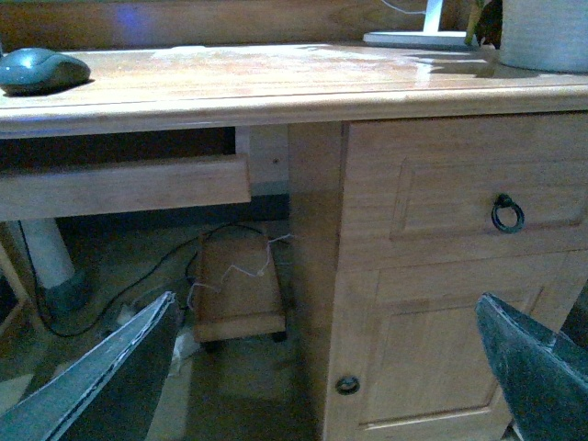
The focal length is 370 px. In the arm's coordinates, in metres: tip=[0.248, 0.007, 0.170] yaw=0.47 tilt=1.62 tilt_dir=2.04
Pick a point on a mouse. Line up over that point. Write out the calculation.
Mouse: pixel (31, 71)
Going straight down, the gripper lands at: (322, 330)
Gap right in the image ≈ -0.266 m
Gap up in the image ≈ 0.306 m
Image right, in the arm's axes = (cos(yaw), sin(yaw)) = (cos(0.47), sin(0.47)) = (0.892, 0.453)
Image up, in the arm's axes = (-sin(yaw), cos(yaw)) = (-0.453, 0.892)
Move = gap right × image right + gap up × image up = -0.266 × (0.892, 0.453) + 0.306 × (-0.453, 0.892) = (-0.376, 0.152) m
New position = tip + move = (0.248, 0.007) + (-0.376, 0.152) = (-0.128, 0.159) m
Distance to move = √((-0.376)² + 0.152²) = 0.406 m
Lined up before the move (within 0.02 m)? 0.406 ≥ 0.02, so no
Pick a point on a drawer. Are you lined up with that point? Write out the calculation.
Drawer: pixel (425, 179)
Going straight down, the gripper lands at: (322, 330)
Gap right in the image ≈ 0.133 m
Gap up in the image ≈ 0.302 m
Image right, in the arm's axes = (cos(yaw), sin(yaw)) = (cos(0.47), sin(0.47)) = (0.892, 0.453)
Image up, in the arm's axes = (-sin(yaw), cos(yaw)) = (-0.453, 0.892)
Move = gap right × image right + gap up × image up = 0.133 × (0.892, 0.453) + 0.302 × (-0.453, 0.892) = (-0.018, 0.330) m
New position = tip + move = (0.248, 0.007) + (-0.018, 0.330) = (0.230, 0.337) m
Distance to move = √((-0.018)² + 0.330²) = 0.330 m
Lined up (within 0.02 m)? 0.330 ≥ 0.02, so no
